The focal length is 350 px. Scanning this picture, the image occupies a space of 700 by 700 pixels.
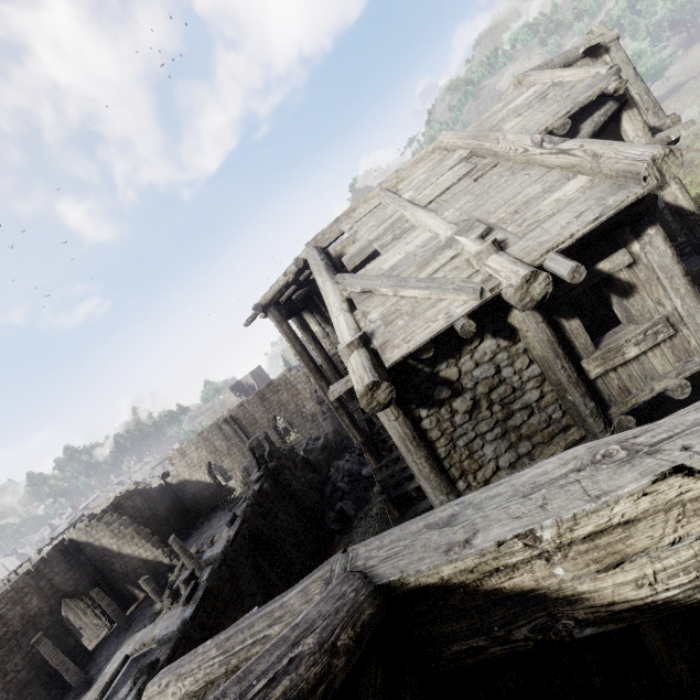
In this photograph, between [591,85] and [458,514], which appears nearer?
[458,514]

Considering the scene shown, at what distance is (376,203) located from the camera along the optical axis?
9.44 m

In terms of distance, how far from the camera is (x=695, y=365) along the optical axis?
17.8 feet

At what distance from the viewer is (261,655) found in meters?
1.51

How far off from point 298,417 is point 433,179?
27.0 m

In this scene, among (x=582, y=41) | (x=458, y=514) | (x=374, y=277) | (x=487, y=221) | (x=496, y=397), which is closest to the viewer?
(x=458, y=514)

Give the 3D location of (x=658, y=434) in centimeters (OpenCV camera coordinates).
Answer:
(148, 41, 170)

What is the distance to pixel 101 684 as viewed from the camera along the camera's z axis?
17.9 meters

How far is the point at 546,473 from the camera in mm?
1912

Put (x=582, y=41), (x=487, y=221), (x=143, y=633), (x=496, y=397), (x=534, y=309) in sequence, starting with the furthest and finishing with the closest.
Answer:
(x=143, y=633)
(x=582, y=41)
(x=487, y=221)
(x=496, y=397)
(x=534, y=309)

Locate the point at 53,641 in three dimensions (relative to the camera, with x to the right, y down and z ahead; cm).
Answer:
(-1830, 1793, 2165)

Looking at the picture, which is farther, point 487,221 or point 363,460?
point 363,460

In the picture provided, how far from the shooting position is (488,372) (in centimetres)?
570

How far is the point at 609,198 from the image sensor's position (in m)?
4.79

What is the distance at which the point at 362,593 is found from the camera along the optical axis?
6.43ft

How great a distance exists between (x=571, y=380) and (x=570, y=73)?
7151 millimetres

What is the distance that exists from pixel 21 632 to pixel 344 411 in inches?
1025

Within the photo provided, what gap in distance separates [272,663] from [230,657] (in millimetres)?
1715

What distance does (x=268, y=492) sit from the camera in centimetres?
1501

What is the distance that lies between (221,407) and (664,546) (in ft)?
238

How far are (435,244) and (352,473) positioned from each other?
52.9 ft

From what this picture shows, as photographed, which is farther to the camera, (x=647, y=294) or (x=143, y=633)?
(x=143, y=633)

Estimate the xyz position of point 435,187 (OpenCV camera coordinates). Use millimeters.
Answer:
(1937, -3668, 8000)
